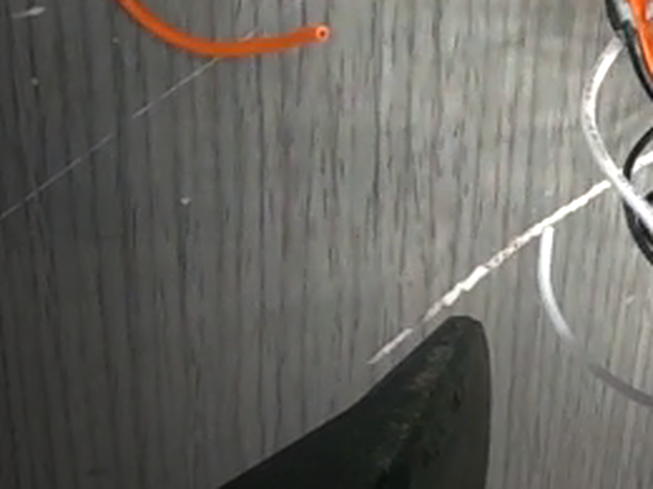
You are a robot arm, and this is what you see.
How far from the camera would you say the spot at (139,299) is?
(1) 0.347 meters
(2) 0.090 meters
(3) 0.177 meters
(3)
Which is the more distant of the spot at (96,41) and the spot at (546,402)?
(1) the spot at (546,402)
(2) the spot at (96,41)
(1)
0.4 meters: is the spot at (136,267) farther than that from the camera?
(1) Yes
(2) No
(2)
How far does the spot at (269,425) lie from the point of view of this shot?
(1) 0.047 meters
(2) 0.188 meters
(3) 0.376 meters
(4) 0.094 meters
(2)
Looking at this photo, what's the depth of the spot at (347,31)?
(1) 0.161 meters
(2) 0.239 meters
(1)
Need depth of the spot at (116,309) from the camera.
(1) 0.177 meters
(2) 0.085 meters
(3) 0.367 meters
(1)
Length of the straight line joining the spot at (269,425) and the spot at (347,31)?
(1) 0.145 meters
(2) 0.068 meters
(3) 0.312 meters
(2)
